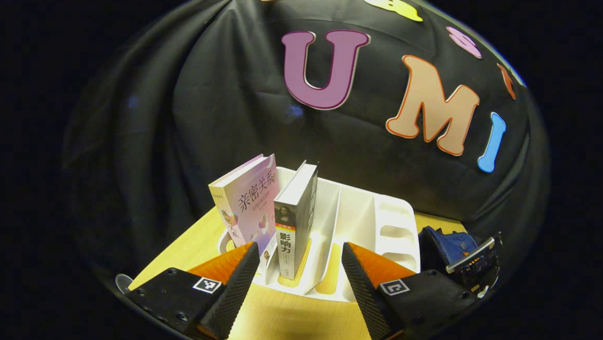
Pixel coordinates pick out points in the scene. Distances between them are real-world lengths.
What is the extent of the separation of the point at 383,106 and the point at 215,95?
1.878 feet

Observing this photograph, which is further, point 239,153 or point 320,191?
point 239,153

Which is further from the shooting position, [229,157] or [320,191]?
[229,157]

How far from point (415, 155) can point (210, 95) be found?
774mm

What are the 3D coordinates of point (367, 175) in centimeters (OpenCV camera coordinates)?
(23.9, 2.3, 56.7)

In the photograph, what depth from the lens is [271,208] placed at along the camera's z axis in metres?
0.346

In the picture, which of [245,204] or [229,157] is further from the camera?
[229,157]

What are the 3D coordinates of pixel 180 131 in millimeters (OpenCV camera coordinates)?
(-492, -183, 527)

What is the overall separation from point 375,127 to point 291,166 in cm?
34.4

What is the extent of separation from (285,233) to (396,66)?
55.0cm

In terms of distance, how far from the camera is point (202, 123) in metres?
0.534

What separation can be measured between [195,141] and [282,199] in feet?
1.832

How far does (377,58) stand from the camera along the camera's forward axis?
340 millimetres

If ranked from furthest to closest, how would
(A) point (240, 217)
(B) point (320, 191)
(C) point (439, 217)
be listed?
(C) point (439, 217) → (B) point (320, 191) → (A) point (240, 217)

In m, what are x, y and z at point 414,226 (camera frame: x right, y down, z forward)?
(0.243, 0.137, 0.278)

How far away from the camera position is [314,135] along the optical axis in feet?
1.783

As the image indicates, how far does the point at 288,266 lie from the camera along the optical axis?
265mm

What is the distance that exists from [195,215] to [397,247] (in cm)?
82.7

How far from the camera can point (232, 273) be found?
3.20 inches

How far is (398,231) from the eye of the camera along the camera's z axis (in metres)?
0.278

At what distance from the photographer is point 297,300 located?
24.2 cm

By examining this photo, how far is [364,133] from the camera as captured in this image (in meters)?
0.487

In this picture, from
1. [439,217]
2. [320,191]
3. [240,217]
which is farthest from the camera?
[439,217]
